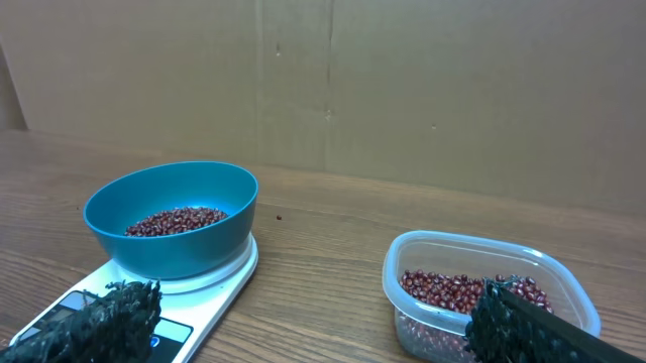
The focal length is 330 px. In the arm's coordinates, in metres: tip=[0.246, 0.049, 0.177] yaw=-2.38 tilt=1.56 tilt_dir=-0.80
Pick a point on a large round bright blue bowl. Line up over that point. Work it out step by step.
Large round bright blue bowl: pixel (214, 185)
Spot straight below the gripper: below the picture
Gap right in the picture ≈ -0.134 m
Gap up in the picture ≈ 0.299 m
Picture right, in the arm's axes = (cos(yaw), sin(yaw)) = (cos(-2.38), sin(-2.38)) = (-0.724, -0.690)
Picture up, in the arm's axes = (-sin(yaw), cos(yaw)) = (0.690, -0.724)
Move = gap right × picture right + gap up × picture up = -0.134 × (-0.724, -0.690) + 0.299 × (0.690, -0.724) = (0.303, -0.124) m
Target = tip + move = (0.246, 0.049) + (0.303, -0.124) = (0.549, -0.075) m
Length of the move = √(0.303² + (-0.124)²) = 0.327 m
Lined up before the move (within 0.02 m)? 0.327 ≥ 0.02, so no
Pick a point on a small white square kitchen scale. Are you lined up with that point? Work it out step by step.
Small white square kitchen scale: pixel (198, 296)
Spot straight below the gripper: below the picture
Gap right in the picture ≈ -0.113 m
Gap up in the picture ≈ 0.163 m
Picture right, in the arm's axes = (cos(yaw), sin(yaw)) = (cos(-2.38), sin(-2.38)) = (-0.724, -0.690)
Picture up, in the arm's axes = (-sin(yaw), cos(yaw)) = (0.690, -0.724)
Move = gap right × picture right + gap up × picture up = -0.113 × (-0.724, -0.690) + 0.163 × (0.690, -0.724) = (0.194, -0.040) m
Target = tip + move = (0.246, 0.049) + (0.194, -0.040) = (0.440, 0.009) m
Length of the move = √(0.194² + (-0.040)²) = 0.198 m
Lined up (within 0.02 m)? 0.198 ≥ 0.02, so no
